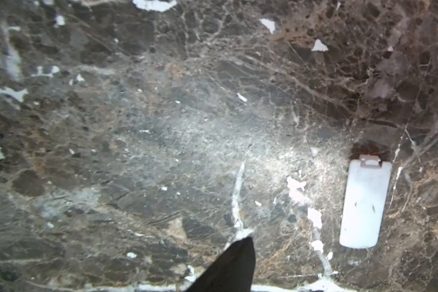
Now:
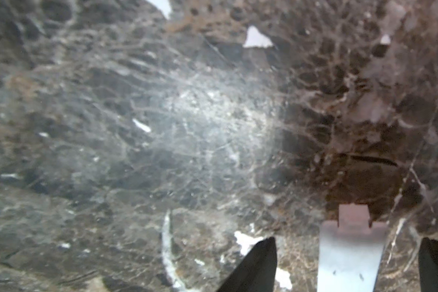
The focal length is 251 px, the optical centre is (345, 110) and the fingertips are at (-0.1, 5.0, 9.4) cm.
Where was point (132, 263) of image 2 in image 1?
[209, 204]
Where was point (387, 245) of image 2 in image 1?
[390, 189]
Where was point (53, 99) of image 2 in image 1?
[191, 79]
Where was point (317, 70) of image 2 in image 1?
[351, 64]
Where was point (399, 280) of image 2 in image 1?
[398, 219]
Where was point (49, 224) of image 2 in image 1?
[159, 170]
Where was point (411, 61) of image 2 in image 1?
[404, 61]
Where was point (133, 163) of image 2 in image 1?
[230, 123]
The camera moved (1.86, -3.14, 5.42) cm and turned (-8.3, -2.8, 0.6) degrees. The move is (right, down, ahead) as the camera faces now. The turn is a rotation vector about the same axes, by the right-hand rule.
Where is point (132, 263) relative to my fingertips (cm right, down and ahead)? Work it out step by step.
Match in image 1: (209, 204)
Lens distortion: small
With the camera's turn undone = (209, 204) rotated by (8.3, 2.8, -0.6) degrees = (230, 164)
Shift in y = 164 − 263 = -99 px
Pixels from centre = 164 − 110 = 54 px
Depth = (focal length × move down − pixels from centre × move ahead) ÷ shift = (251 × (-3.14) − 54 × 5.42) ÷ (-99) = (-788.14 − 292.68) ÷ (-99) = -1080.82 ÷ (-99) = 10.9 cm
Right of the camera ≈ -9.3 cm
Down from the camera ≈ 6.2 cm
From the fingertips = (right, down, depth) − fingertips = (-9.3, 6.2, 10.9) − (-0.1, 5.0, 9.4) = (-9.2, 1.2, 1.5) cm
Between the fingers? no
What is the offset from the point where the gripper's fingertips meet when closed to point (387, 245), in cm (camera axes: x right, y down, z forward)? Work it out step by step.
Match in image 1: (390, 189)
Lens distortion: small
With the camera's turn undone = (390, 189) rotated by (8.3, 2.8, -0.6) degrees = (402, 151)
Shift in y = 151 − 245 = -94 px
Pixels from centre = 151 − 110 = 41 px
Depth = (focal length × move down − pixels from centre × move ahead) ÷ shift = (251 × (-3.14) − 41 × 5.42) ÷ (-94) = (-788.14 − 222.22) ÷ (-94) = -1010.36 ÷ (-94) = 10.7 cm
Right of the camera ≈ 1.8 cm
Down from the camera ≈ 5.4 cm
From the fingertips = (right, down, depth) − fingertips = (1.8, 5.4, 10.7) − (-0.1, 5.0, 9.4) = (1.9, 0.4, 1.3) cm
Between the fingers? maybe
